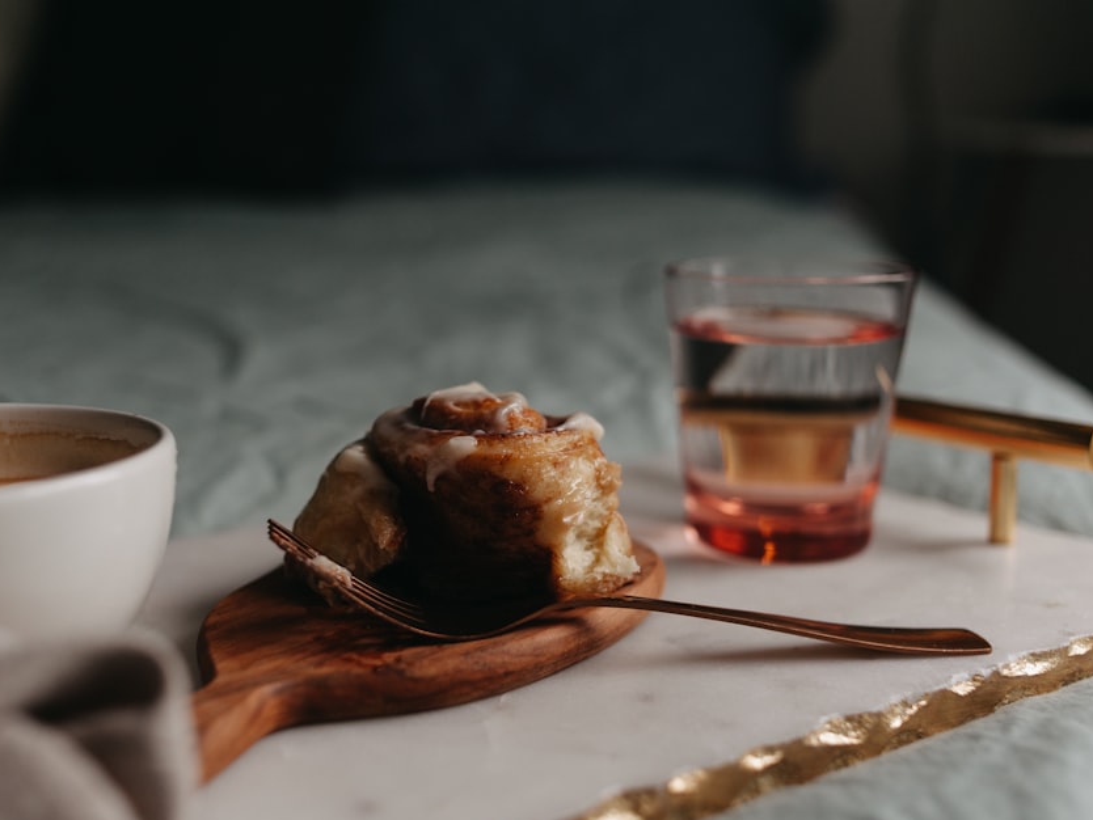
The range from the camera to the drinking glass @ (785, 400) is 21.0 in.
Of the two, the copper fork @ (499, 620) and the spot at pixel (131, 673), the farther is the copper fork @ (499, 620).
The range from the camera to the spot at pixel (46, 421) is 17.4 in.
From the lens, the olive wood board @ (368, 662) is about 16.2 in away.
